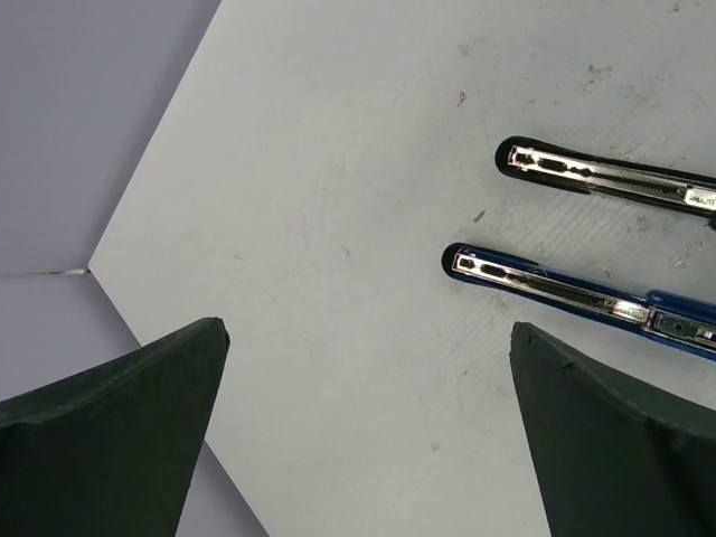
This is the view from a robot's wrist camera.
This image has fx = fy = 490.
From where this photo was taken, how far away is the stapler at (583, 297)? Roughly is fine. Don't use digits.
thirty-one centimetres
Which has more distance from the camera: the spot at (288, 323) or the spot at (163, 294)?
the spot at (163, 294)
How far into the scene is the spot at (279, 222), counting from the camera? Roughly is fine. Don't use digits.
forty-eight centimetres
